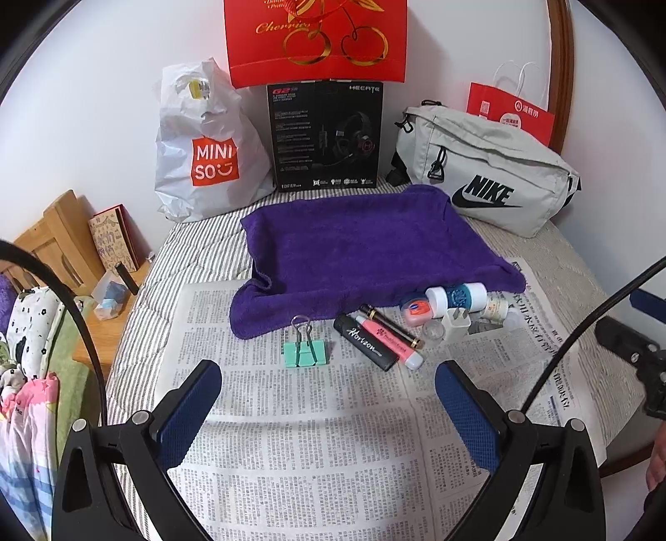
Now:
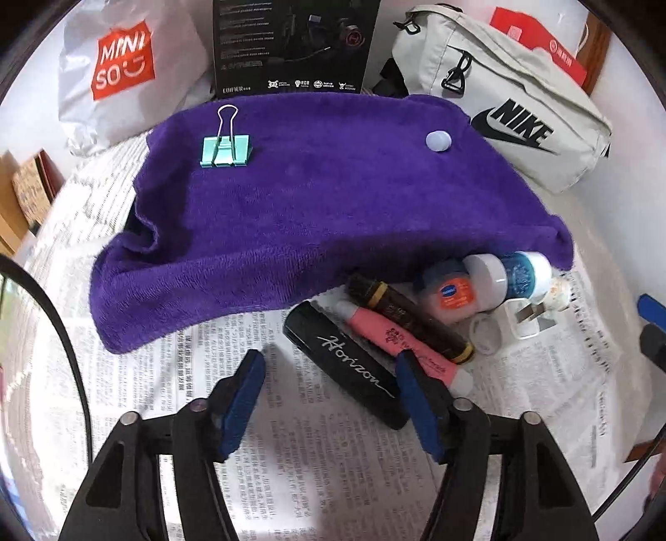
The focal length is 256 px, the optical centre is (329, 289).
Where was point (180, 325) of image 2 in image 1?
[282, 325]
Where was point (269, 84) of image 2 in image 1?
[314, 182]
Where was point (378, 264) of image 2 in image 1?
[377, 295]
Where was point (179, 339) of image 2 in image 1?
[281, 331]
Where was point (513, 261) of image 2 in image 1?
[454, 288]
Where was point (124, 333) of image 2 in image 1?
[248, 329]
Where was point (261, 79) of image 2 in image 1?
[308, 179]
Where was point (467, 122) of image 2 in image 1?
[446, 201]
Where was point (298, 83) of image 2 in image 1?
[333, 182]
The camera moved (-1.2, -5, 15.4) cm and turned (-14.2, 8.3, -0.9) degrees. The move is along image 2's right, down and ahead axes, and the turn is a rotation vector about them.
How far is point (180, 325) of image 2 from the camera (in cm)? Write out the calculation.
Same point in image 1: (282, 325)
Lens distortion: too large to triangulate
Estimated depth ≈ 12.2 cm
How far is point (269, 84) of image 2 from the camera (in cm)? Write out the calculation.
Same point in image 1: (314, 182)
Lens distortion: too large to triangulate
Estimated depth ≈ 26.2 cm
